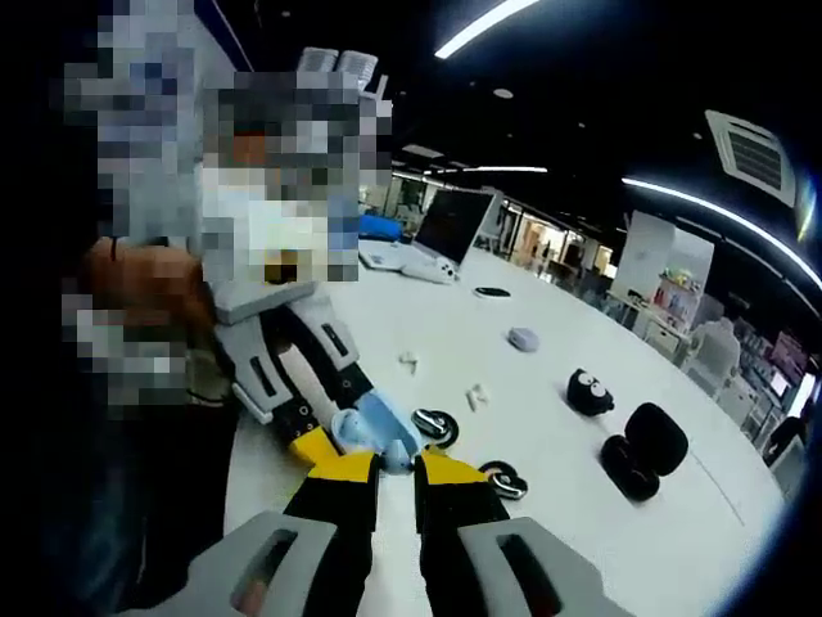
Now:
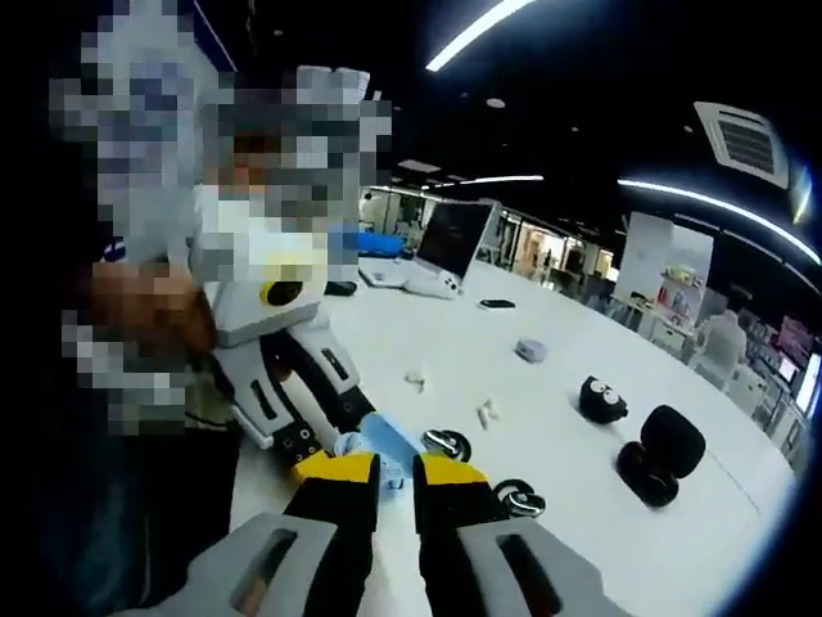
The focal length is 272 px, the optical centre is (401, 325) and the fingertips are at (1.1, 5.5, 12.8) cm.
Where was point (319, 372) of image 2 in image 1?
[319, 347]
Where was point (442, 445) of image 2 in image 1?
[431, 424]
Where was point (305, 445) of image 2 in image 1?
[303, 422]
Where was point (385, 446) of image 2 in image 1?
[380, 426]
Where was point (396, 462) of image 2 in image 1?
[388, 441]
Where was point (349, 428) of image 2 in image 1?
[347, 404]
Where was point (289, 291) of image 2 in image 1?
[289, 270]
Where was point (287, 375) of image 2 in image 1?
[287, 349]
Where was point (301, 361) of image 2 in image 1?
[301, 336]
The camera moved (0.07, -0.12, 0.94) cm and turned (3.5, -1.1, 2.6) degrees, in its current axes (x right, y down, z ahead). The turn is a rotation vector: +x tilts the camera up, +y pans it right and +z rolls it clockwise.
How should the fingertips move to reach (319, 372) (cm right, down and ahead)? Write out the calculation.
Same point in image 1: (319, 347)
Lens distortion: small
Without the rotation = (319, 347) rotated by (-3.5, 1.1, -2.6) degrees = (326, 367)
Disparity in x = 326 − 319 = 7 px, too small to triangulate
Estimated depth ≈ 17.0 cm
Right of the camera ≈ -5.3 cm
Down from the camera ≈ 3.0 cm
From the fingertips = (right, down, depth) − fingertips = (-5.3, 3.0, 17.0) − (1.1, 5.5, 12.8) = (-6.4, -2.5, 4.2) cm
Is that point where the fingertips would close? no
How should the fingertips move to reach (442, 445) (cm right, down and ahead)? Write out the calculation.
Same point in image 1: (431, 424)
Lens distortion: small
Without the rotation = (431, 424) rotated by (-3.5, 1.1, -2.6) degrees = (442, 442)
Disparity in y = 442 − 445 = -3 px, too small to triangulate
Estimated depth ≈ 19.3 cm
Right of the camera ≈ 3.2 cm
Down from the camera ≈ 9.2 cm
From the fingertips = (right, down, depth) − fingertips = (3.2, 9.2, 19.3) − (1.1, 5.5, 12.8) = (2.1, 3.7, 6.5) cm
Is that point where the fingertips would close? no
